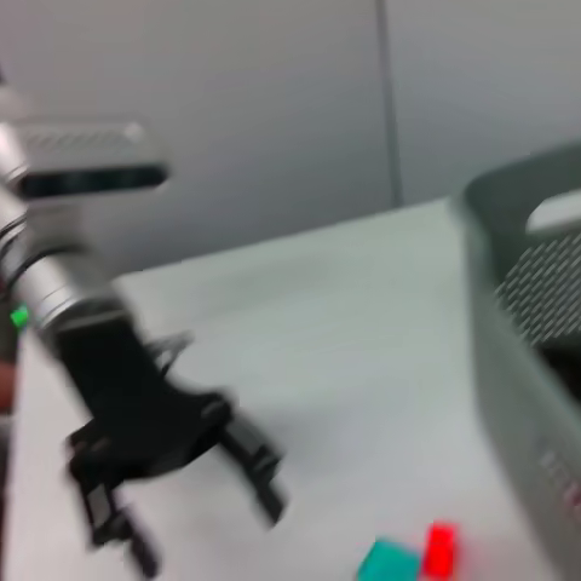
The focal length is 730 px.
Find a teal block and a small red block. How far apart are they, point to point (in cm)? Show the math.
Teal block: at (389, 562), depth ≈ 44.1 cm
Small red block: at (439, 557), depth ≈ 43.7 cm
Difference across the image ≈ 3.0 cm
Depth difference = 44.1 - 43.7 = 0.4 cm
Distance = √(difference across the image² + depth difference²) = √(3.0² + 0.4²) = 3.0 cm
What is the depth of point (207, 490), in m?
0.515
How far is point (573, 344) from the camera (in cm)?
56.1
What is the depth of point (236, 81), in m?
0.750
